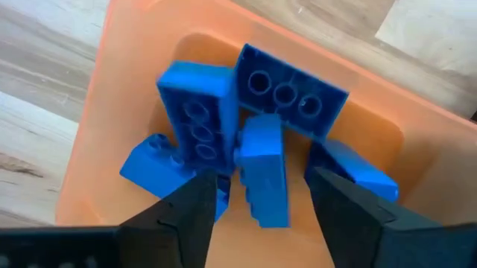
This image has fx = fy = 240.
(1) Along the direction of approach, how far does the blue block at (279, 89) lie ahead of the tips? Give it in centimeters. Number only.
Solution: 3.2
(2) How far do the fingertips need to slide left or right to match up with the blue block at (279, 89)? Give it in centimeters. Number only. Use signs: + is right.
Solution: 0.8
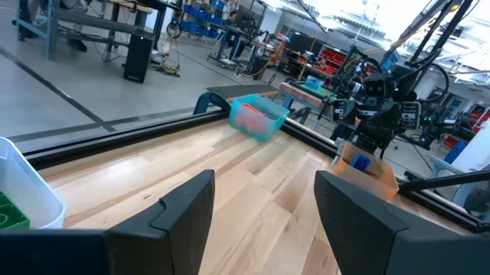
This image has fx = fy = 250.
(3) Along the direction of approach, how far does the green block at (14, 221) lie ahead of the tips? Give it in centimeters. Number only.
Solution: 7.5
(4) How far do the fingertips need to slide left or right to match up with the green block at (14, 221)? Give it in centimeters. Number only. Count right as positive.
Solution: -20.7
